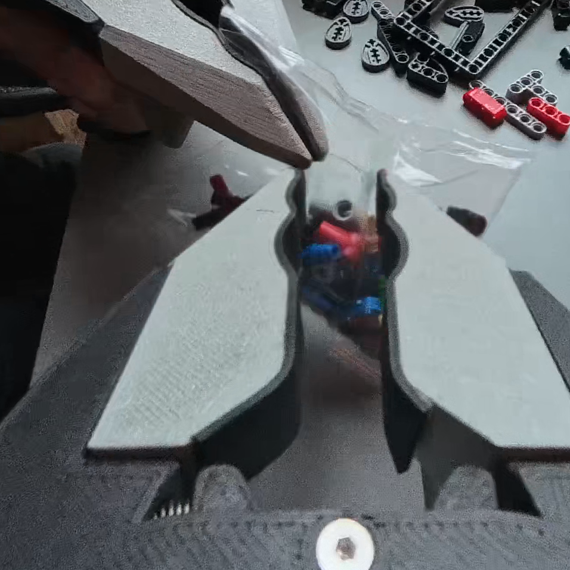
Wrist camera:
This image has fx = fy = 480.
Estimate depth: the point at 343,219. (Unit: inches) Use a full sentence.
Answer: The distance from the camera to the point at 343,219 is 5.4 inches.
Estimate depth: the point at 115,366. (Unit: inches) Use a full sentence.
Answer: The distance from the camera to the point at 115,366 is 3.2 inches.
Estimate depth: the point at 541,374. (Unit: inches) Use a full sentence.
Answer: The distance from the camera to the point at 541,374 is 2.8 inches.
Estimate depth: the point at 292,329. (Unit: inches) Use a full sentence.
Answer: The distance from the camera to the point at 292,329 is 3.3 inches.
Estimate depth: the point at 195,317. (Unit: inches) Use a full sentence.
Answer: The distance from the camera to the point at 195,317 is 3.4 inches.
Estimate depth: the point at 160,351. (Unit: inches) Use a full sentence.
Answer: The distance from the camera to the point at 160,351 is 3.2 inches.
